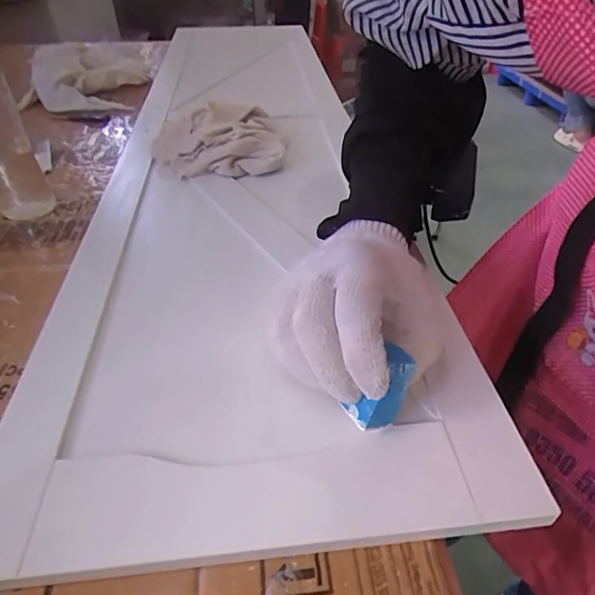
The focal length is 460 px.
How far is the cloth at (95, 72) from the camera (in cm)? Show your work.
Edges: (30, 79), (150, 79)
Real span: about 20.3 cm
Apparent span = 150 - 30 = 120 px
Distance from the camera = focal length * real span / apparent span = 460 * 20.3 / 120 = 77.8 cm
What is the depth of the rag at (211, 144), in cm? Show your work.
Edges: (154, 142), (287, 139)
Real span: about 16.0 cm
Apparent span = sqrt((287 - 154)^2 + (142 - 139)^2) = 133 px
Distance from the camera = focal length * real span / apparent span = 460 * 16.0 / 133 = 55.3 cm
